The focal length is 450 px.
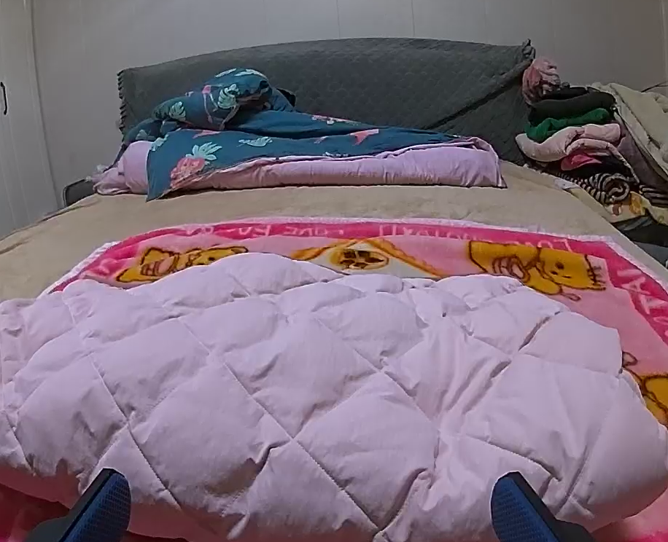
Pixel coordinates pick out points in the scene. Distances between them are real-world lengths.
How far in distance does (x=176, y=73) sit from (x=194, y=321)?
2.29m

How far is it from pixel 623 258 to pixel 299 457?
29.54 inches

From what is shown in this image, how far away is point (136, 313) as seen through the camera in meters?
0.29

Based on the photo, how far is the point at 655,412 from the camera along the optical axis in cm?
30.1

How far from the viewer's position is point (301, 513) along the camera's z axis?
19.0cm

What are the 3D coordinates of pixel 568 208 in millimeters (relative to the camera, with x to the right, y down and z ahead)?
(655, -199, 1131)

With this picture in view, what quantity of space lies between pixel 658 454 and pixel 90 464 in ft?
1.01

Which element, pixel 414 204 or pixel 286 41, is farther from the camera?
pixel 286 41

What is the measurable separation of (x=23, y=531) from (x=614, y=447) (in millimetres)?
366

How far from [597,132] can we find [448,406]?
177.0 centimetres

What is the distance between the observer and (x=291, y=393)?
234mm

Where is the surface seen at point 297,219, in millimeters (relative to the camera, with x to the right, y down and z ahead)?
(-75, -110, 947)

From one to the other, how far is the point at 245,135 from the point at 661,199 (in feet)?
5.44

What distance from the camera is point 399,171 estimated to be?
1.40 meters

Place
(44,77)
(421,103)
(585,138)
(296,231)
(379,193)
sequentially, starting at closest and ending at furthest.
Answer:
(296,231), (379,193), (585,138), (421,103), (44,77)

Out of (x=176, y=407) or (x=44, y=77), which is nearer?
(x=176, y=407)

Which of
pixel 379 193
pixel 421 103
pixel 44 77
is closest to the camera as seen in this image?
pixel 379 193

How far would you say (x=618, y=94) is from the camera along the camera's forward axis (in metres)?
1.58

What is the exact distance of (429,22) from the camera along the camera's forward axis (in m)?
2.08

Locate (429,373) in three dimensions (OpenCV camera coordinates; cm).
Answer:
(5.7, 5.9, 25.5)

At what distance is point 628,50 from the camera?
75.33 inches

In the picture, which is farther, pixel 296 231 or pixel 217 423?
pixel 296 231

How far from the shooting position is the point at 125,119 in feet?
7.18
